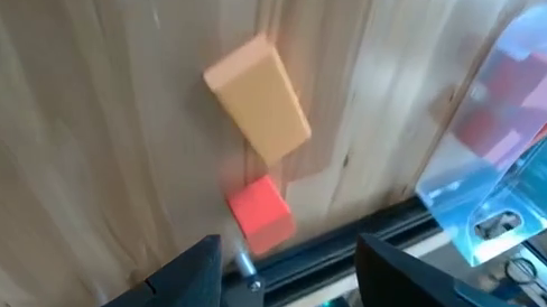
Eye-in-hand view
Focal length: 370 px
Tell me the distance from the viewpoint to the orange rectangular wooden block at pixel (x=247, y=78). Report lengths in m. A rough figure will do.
0.15

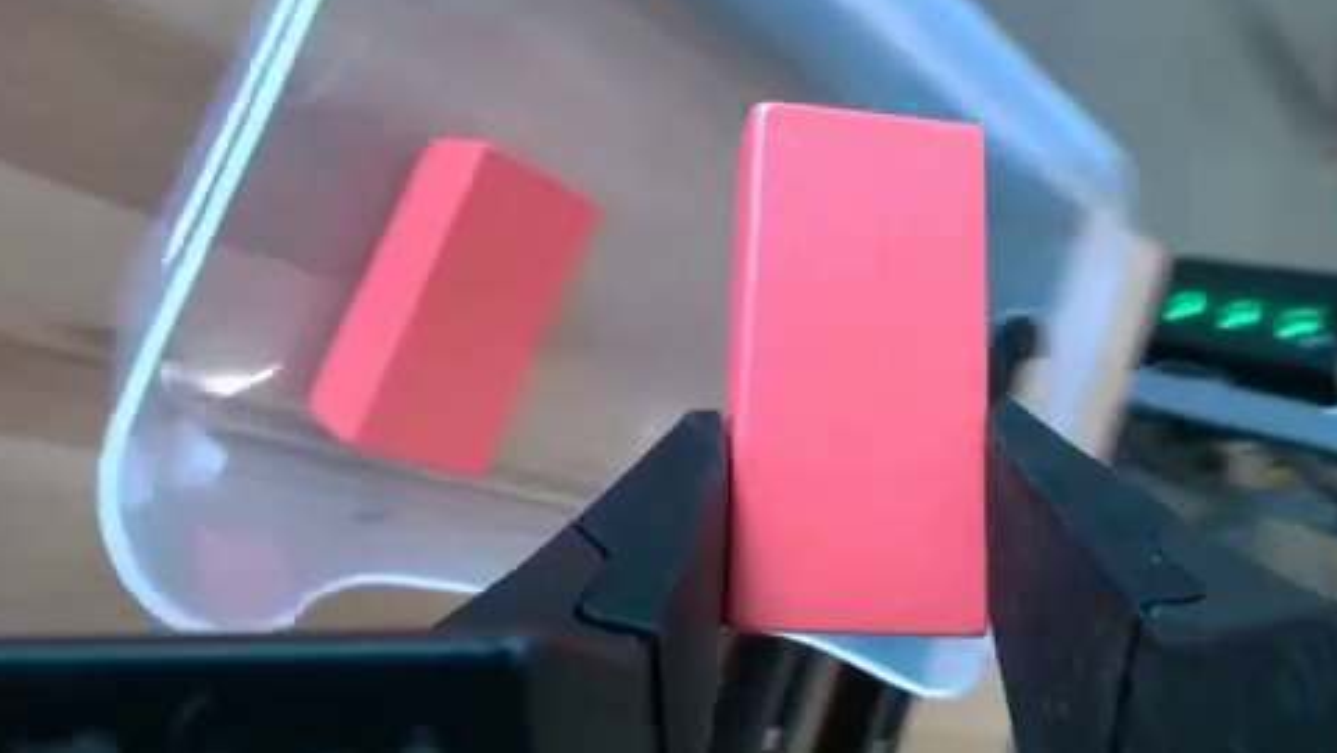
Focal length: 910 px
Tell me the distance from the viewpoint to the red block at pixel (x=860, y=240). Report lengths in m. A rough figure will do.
0.10

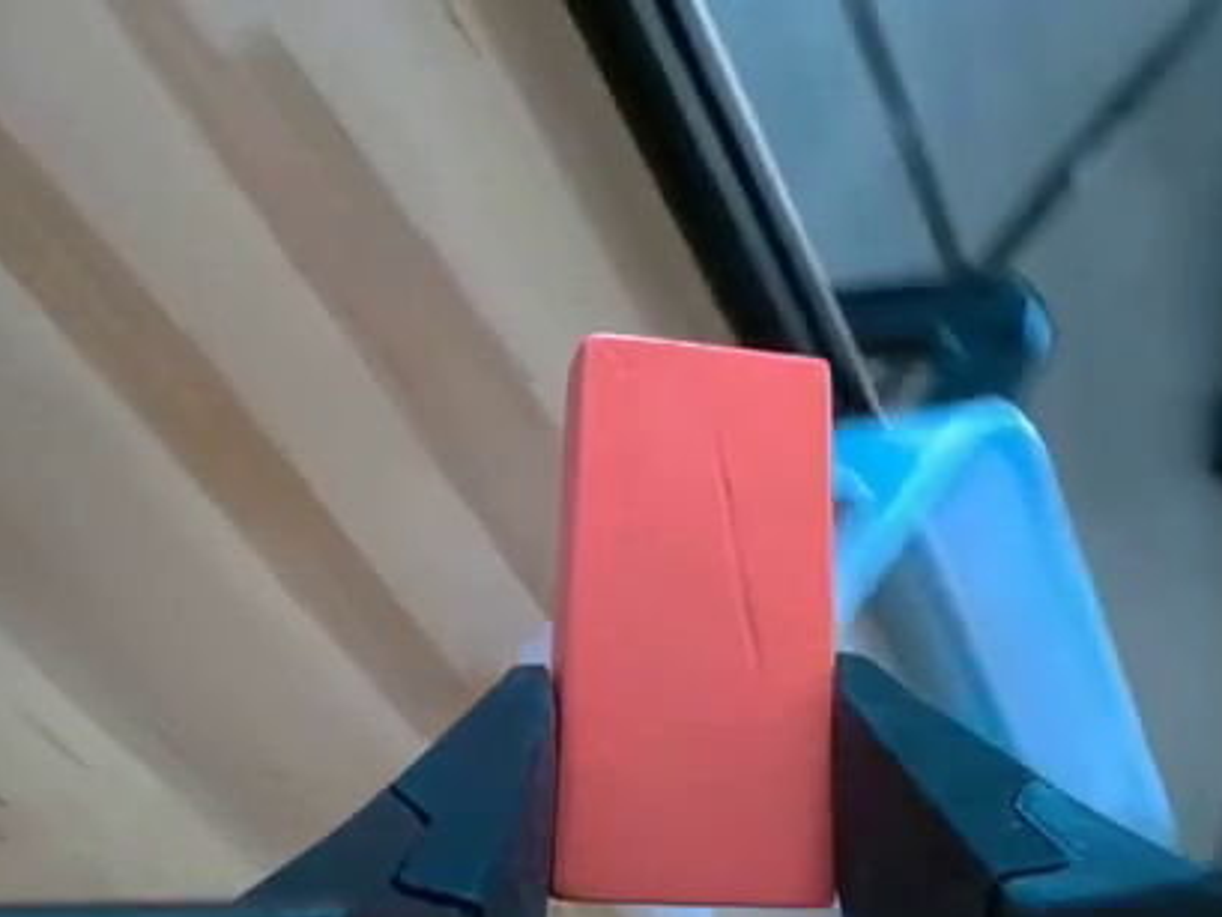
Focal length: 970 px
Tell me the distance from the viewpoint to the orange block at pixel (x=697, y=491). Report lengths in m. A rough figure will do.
0.10

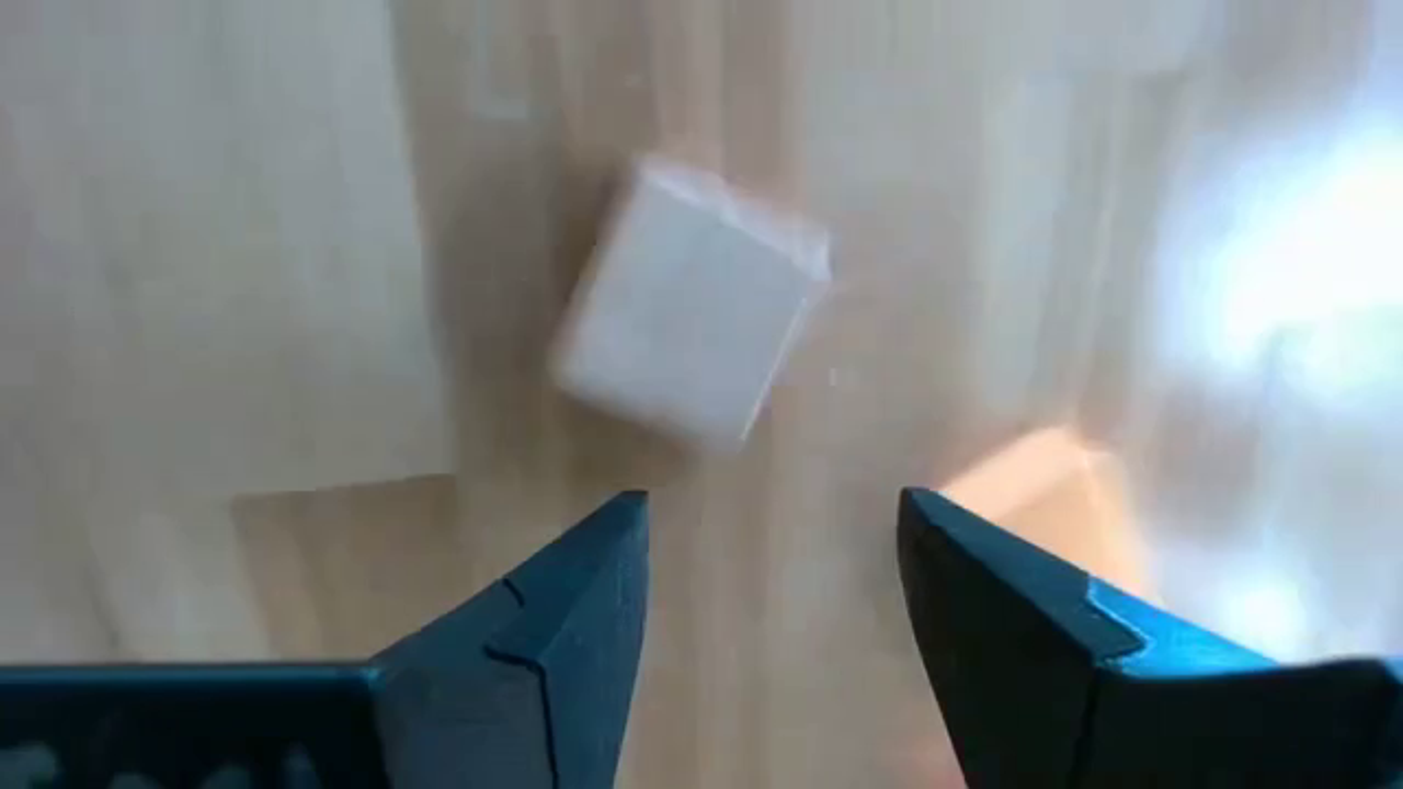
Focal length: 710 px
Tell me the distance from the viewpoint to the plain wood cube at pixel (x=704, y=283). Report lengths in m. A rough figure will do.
0.11

